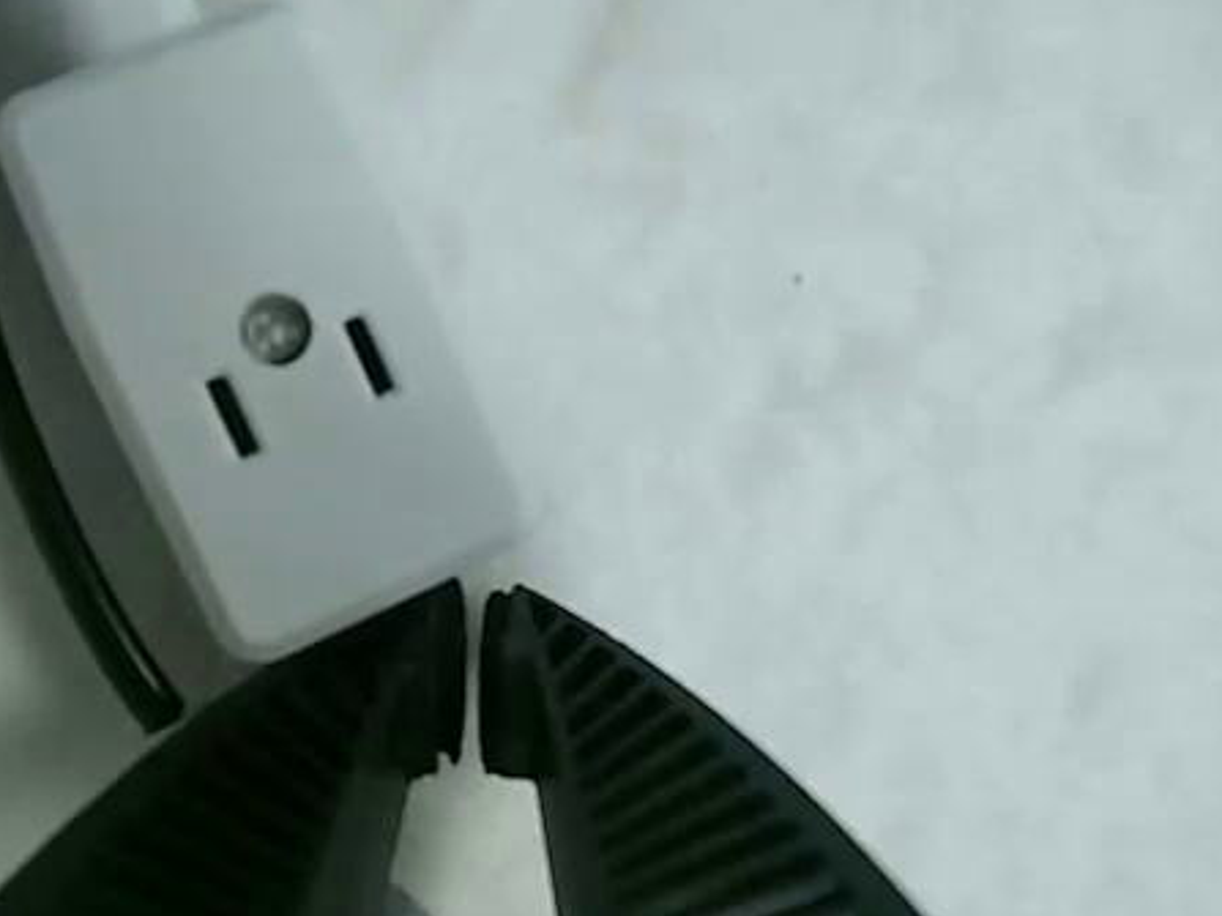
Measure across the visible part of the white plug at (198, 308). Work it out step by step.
Real size ≈ 2.9 cm
Endpoints: (86, 362), (392, 216)
Size in pixels = √((392 − 86)² + (362 − 216)²) = 339 px
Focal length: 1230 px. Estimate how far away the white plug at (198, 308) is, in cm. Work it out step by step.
Depth = focal length × real size / size in pixels = 1230 × 2.9 / 339 = 10.5 cm
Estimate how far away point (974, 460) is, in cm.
13.7
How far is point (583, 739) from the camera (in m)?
0.10
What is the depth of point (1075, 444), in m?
0.14
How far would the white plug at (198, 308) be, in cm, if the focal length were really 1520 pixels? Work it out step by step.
Depth = focal length × real size / size in pixels = 1520 × 2.9 / 339 = 13.0 cm
